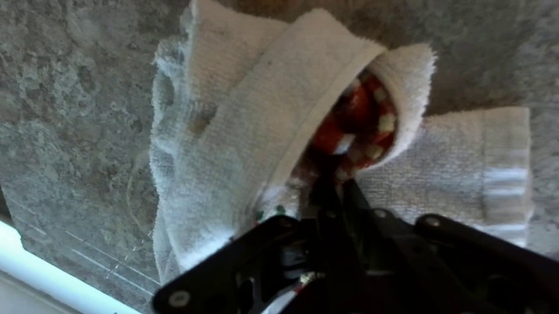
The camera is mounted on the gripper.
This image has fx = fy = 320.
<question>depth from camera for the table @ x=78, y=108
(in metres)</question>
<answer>It's 0.216 metres away.</answer>
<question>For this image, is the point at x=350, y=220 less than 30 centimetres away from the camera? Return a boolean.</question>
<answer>true</answer>
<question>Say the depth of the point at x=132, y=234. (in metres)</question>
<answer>I'd estimate 0.254 metres.</answer>
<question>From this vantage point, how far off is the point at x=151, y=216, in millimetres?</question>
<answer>Maybe 241 millimetres.</answer>
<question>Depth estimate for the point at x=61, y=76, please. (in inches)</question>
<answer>8.2 inches or so.</answer>
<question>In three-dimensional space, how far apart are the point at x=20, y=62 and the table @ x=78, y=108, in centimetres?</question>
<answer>That's roughly 4.6 centimetres.</answer>
